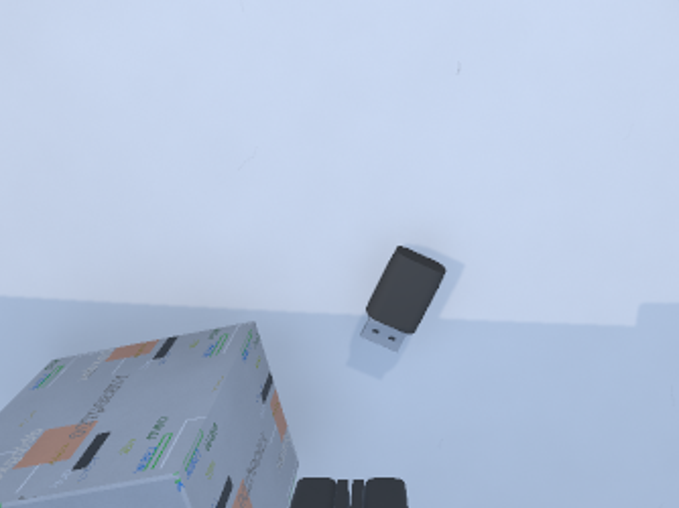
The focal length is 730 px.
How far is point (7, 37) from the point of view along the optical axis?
0.238 metres

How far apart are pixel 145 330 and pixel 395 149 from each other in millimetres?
111

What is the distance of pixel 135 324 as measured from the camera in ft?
0.878

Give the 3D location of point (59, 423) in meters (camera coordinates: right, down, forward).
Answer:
(-0.082, 0.050, 0.223)

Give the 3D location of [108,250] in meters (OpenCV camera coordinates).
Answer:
(-0.079, -0.001, 0.259)

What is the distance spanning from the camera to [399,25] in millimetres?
224

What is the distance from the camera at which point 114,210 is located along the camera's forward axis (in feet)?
0.833

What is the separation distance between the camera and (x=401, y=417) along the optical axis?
0.885 feet

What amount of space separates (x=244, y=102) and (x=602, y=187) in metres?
0.119

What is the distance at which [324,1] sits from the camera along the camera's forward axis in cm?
22.4

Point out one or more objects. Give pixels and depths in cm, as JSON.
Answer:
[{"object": "plug", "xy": [401, 297], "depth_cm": 24.3}, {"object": "box", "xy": [112, 500], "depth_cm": 18.4}]

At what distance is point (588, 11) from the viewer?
8.51 inches

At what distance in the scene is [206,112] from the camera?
239 millimetres
